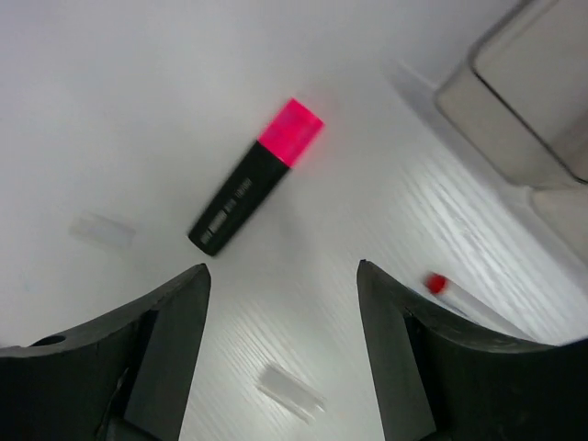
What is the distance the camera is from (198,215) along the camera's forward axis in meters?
0.228

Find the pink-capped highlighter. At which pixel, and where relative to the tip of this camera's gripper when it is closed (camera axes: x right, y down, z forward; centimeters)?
(248,179), offset (-2.2, -4.4, 6.2)

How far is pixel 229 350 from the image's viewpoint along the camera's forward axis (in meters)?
0.232

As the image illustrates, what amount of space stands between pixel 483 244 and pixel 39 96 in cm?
29.6

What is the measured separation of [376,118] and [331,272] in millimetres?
95

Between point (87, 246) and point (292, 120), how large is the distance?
158 millimetres

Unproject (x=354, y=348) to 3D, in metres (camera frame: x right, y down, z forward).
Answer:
(0.036, 0.077, 0.222)

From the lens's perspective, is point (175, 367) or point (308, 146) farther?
point (308, 146)

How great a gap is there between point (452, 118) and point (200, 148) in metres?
0.150

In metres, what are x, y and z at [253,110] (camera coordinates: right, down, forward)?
(-0.026, -0.068, 0.221)

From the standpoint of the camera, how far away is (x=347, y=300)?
0.221 metres

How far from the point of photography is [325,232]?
220 mm

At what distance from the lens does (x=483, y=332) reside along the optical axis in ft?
0.255

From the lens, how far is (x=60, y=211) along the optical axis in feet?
0.786

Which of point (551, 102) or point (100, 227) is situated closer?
point (551, 102)

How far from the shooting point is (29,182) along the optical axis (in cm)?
24.1

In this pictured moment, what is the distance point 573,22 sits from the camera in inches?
7.73
